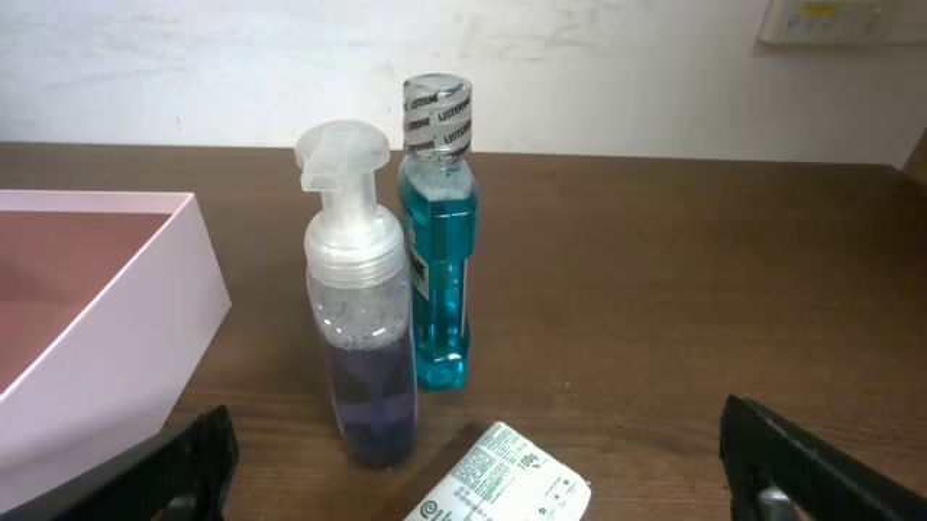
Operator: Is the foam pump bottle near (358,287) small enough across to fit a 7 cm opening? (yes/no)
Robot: Yes.
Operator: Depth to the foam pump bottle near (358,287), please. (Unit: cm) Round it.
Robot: It's about 19 cm away.
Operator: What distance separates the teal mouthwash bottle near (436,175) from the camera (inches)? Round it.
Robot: It's 8 in away.
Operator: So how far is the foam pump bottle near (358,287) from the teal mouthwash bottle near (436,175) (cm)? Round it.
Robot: Just about 6 cm.
